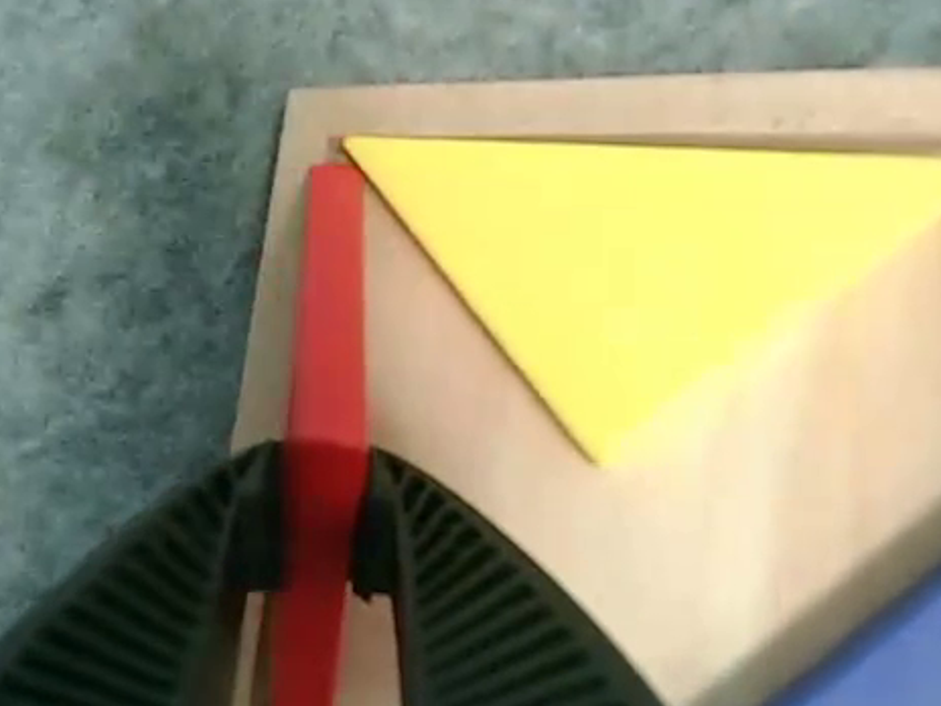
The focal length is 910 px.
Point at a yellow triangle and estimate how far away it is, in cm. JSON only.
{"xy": [621, 268], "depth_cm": 14.1}
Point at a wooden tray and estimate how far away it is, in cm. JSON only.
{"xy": [725, 558], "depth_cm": 13.3}
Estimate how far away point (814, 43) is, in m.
0.149
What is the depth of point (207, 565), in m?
0.100
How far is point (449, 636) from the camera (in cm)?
9.1
